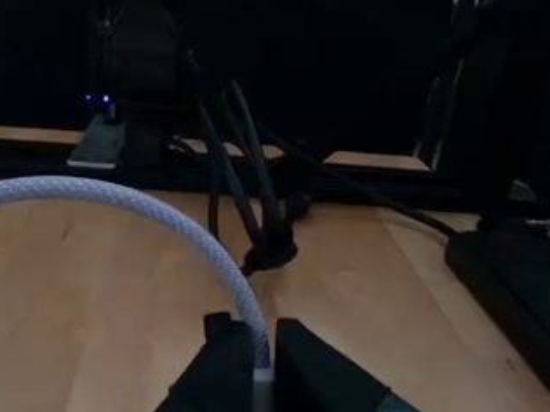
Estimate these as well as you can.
The real-world distance between the point at x=145, y=141 and the point at x=211, y=395 is approximately 514 mm.
From the point at x=171, y=345 to the point at x=145, y=362 it is 25 mm.
The depth of the point at x=145, y=141 is 561 mm.
The camera sees the point at x=147, y=383 at a depth of 320 mm.
The actual distance between the point at x=242, y=237 and the point at x=28, y=164 is close to 240 mm.
